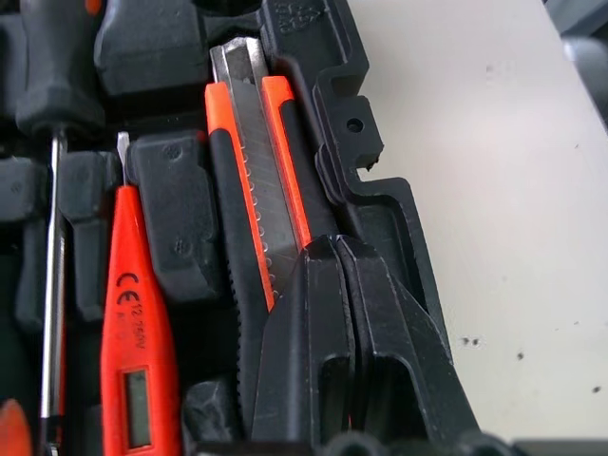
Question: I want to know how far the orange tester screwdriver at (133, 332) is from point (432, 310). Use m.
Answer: 0.074

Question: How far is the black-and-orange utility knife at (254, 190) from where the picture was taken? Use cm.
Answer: 10.8

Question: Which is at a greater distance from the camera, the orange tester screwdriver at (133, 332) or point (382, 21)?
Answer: point (382, 21)

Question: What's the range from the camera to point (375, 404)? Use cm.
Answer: 6.3

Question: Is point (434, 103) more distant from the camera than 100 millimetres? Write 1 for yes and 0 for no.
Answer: 1

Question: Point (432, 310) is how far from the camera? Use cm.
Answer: 9.3

